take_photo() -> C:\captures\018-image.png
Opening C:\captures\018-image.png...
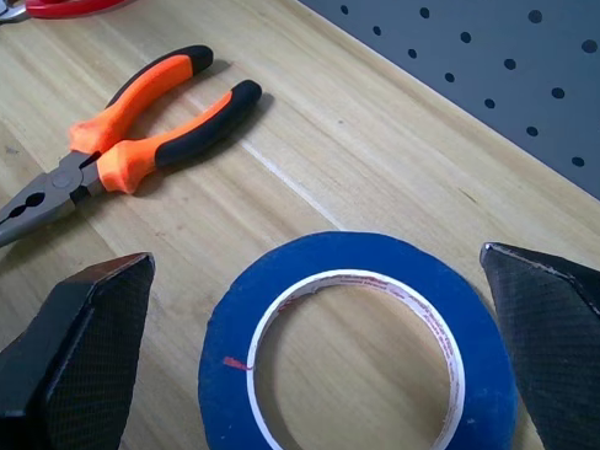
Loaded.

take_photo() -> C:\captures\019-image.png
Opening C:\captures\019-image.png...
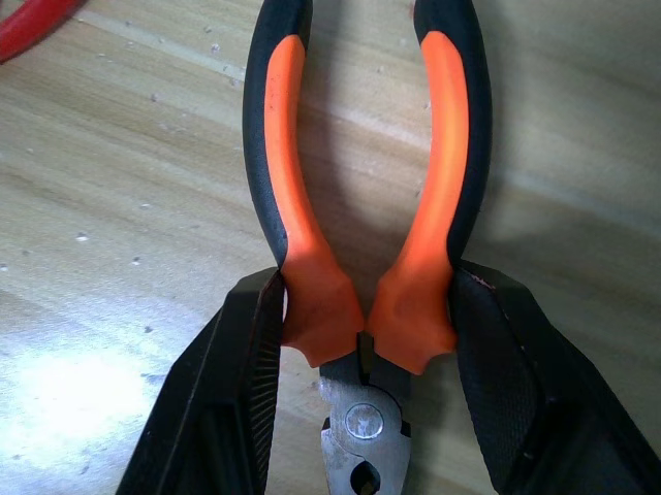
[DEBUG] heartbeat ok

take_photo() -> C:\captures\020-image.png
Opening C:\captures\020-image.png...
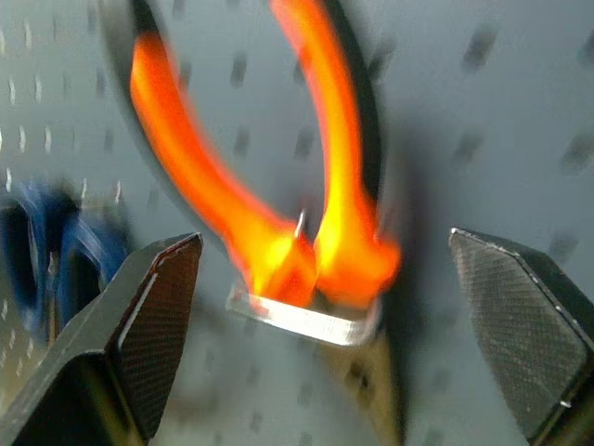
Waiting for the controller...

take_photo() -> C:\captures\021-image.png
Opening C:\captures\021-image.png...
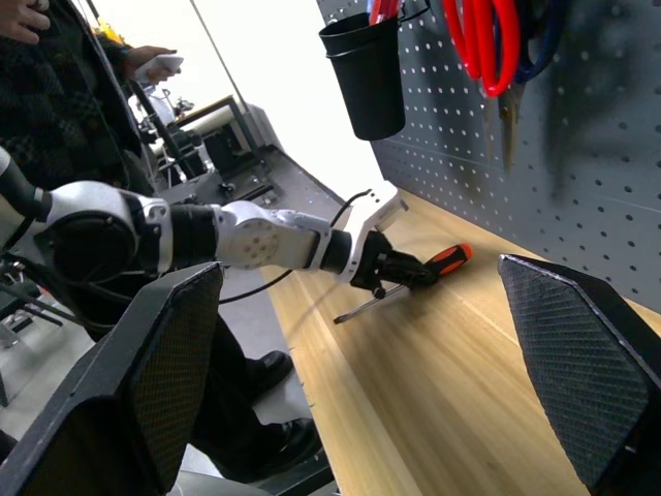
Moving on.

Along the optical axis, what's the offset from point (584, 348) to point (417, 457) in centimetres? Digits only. 25.5
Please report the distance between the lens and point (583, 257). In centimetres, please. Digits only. 37.2
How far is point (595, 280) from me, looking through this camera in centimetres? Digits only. 7.5
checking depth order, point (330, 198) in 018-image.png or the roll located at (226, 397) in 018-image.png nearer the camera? roll located at (226, 397) in 018-image.png
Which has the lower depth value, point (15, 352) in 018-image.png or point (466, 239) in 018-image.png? point (15, 352) in 018-image.png
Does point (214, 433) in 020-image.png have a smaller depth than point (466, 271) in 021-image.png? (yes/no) yes
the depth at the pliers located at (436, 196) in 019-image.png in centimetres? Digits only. 8.9
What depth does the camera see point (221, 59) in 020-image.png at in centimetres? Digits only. 13.0
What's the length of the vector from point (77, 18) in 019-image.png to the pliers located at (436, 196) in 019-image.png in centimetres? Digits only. 11.4
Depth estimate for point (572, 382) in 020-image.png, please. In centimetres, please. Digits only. 6.0
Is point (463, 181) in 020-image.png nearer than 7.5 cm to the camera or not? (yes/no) no
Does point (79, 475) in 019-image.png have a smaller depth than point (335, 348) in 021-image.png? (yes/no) yes
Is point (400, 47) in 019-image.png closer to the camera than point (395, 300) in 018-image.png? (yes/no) yes
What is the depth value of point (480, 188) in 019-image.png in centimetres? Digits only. 8.9
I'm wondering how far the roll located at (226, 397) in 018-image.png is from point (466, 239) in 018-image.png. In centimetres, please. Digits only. 12.4
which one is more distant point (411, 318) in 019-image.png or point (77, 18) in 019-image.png point (77, 18) in 019-image.png
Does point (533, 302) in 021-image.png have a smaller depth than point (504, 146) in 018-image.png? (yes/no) yes
